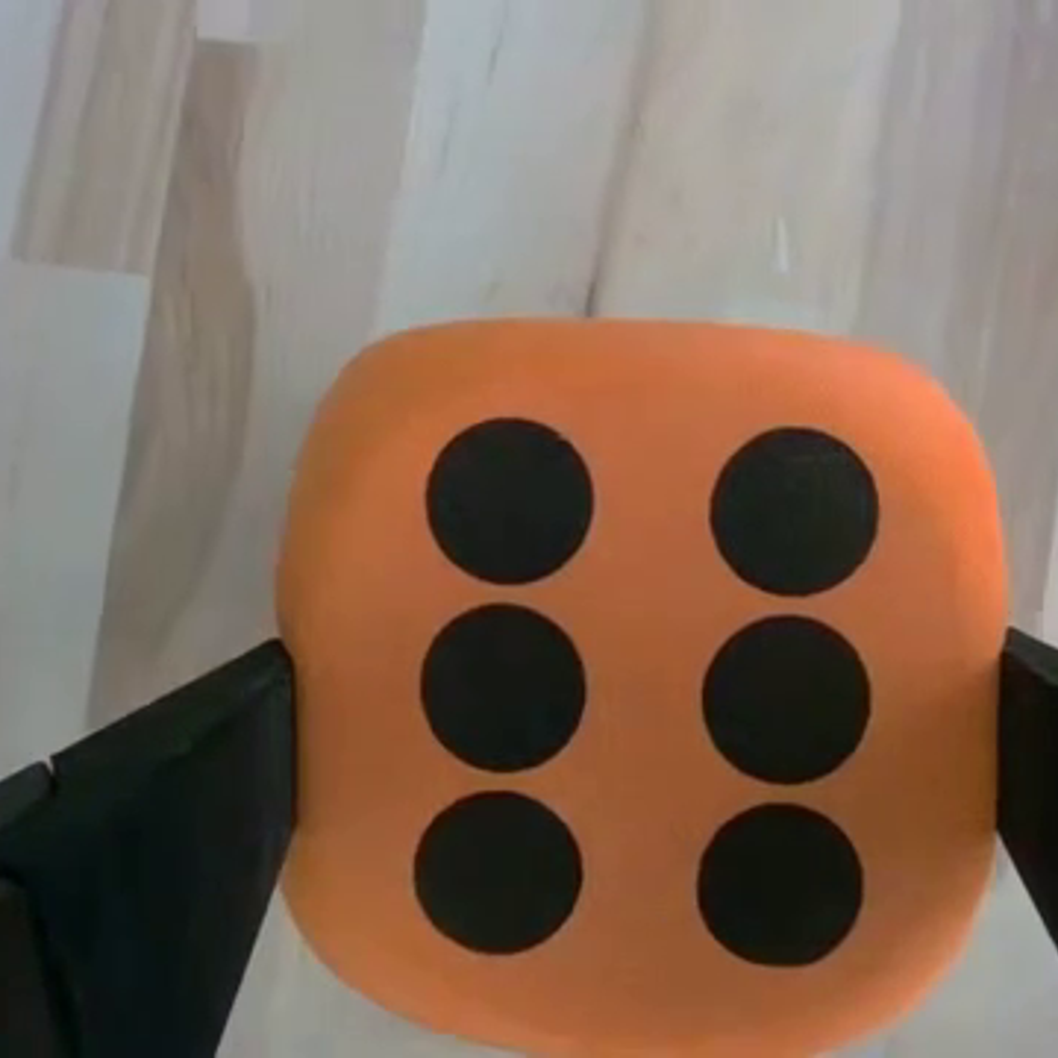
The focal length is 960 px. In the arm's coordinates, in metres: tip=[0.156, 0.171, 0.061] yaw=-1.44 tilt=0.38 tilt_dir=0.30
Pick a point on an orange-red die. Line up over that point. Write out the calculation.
Orange-red die: pixel (645, 706)
Where the gripper would land: (660, 685)
Error right in the image ≈ -0.001 m
Error up in the image ≈ -0.001 m
Image right, in the arm's axes = (cos(yaw), sin(yaw)) = (cos(-1.44), sin(-1.44)) = (0.130, -0.991)
Image up, in the arm's axes = (-sin(yaw), cos(yaw)) = (0.991, 0.130)
Move = error right × image right + error up × image up = -0.001 × (0.130, -0.991) + (-0.001) × (0.991, 0.130) = (-0.001, 0.001) m
Target = tip + move = (0.156, 0.171) + (-0.001, 0.001) = (0.155, 0.172) m
Distance to move = √((-0.001)² + 0.001²) = 0.001 m
Lined up before the move (within 0.02 m)? 0.001 < 0.02, so yes
